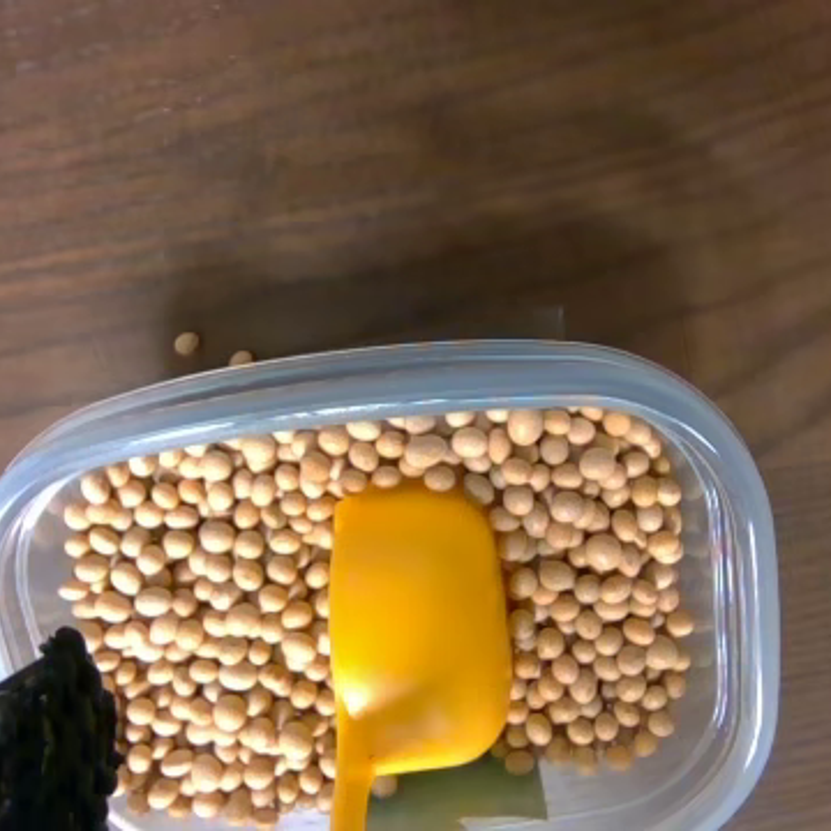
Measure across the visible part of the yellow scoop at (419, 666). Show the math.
Actual span ≈ 5.9 cm
Opposite edges: (418, 488), (421, 769)
Apparent span = sqrt((421 - 418)^2 + (769 - 488)^2) = 281 px
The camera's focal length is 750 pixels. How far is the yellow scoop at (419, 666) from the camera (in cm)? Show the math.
Distance from the camera = focal length * actual span / apparent span = 750 * 5.9 / 281 = 15.7 cm
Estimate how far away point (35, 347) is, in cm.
20.5
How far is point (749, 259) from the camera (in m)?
0.203
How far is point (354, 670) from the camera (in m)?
0.151
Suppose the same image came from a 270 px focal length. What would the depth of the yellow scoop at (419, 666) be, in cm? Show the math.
Distance from the camera = focal length * actual span / apparent span = 270 * 5.9 / 281 = 5.7 cm
